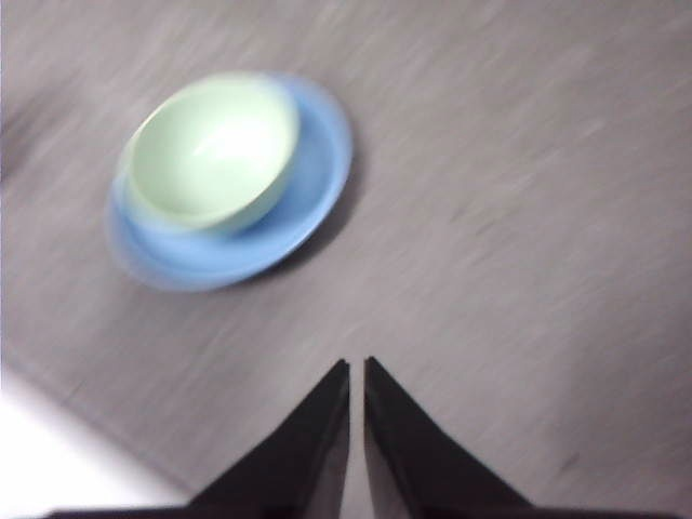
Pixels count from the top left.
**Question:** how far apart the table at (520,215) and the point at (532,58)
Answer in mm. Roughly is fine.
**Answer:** 166 millimetres

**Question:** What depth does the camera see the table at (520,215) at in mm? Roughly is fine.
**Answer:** 372 millimetres

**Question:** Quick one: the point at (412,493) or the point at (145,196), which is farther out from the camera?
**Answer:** The point at (145,196)

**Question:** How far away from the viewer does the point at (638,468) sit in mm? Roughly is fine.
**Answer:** 286 millimetres

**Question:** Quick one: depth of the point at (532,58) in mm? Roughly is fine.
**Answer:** 441 millimetres

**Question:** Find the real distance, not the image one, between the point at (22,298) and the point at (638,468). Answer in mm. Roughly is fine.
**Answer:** 472 millimetres

